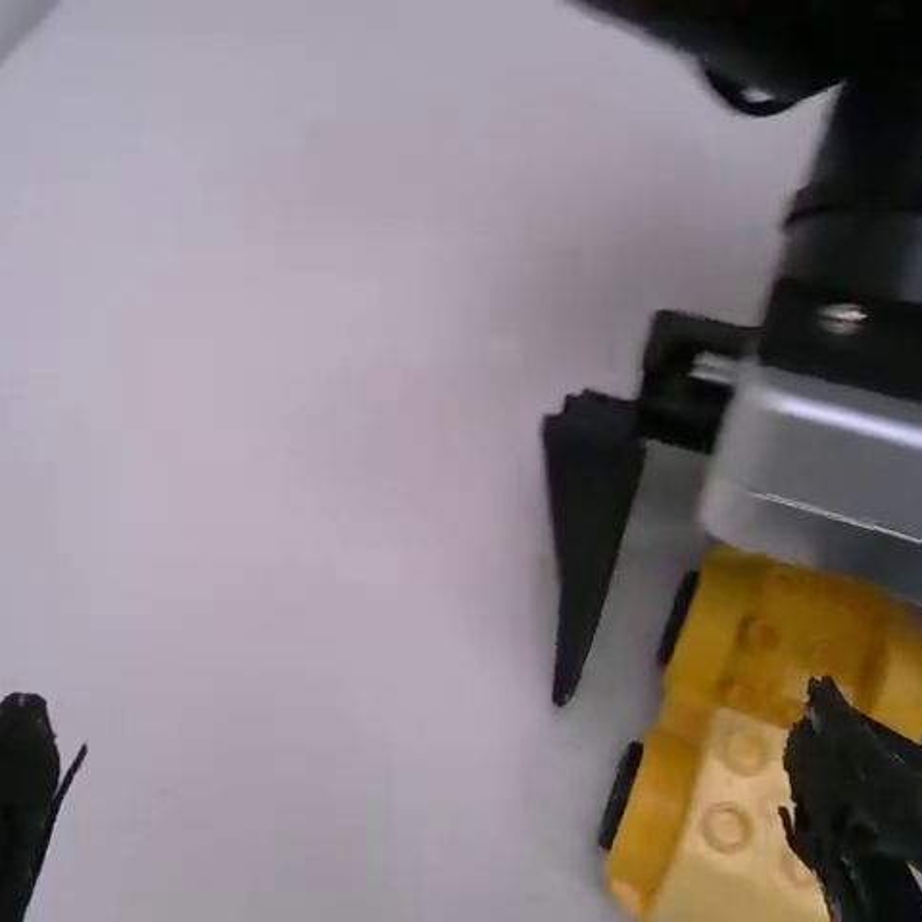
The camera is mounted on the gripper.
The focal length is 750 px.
is it lined up with the paler yellow block at (698,853) within 5 centimetres or not
(Y/N)
N
